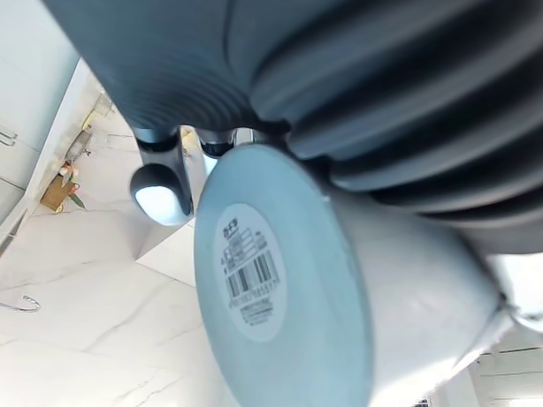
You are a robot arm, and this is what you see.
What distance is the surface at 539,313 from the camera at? ~6.5 cm.
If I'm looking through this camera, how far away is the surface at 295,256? ~7.4 cm.
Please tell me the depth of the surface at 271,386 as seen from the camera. ~8.2 cm.
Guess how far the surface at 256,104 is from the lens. ~6.6 cm.
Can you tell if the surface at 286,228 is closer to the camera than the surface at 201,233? Yep.
